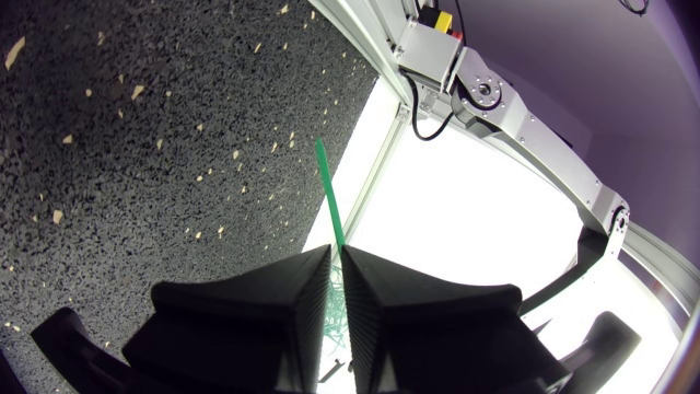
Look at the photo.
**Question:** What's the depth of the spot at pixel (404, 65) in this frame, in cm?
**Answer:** Approximately 24.0 cm

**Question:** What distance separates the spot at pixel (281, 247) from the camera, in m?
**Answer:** Approximately 0.290 m

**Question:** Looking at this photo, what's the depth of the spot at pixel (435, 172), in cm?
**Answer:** Approximately 66.2 cm

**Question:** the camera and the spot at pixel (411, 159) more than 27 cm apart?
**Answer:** Yep

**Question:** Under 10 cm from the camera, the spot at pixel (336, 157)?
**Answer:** Nope

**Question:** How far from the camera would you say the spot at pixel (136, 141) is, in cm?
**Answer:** Approximately 7.2 cm

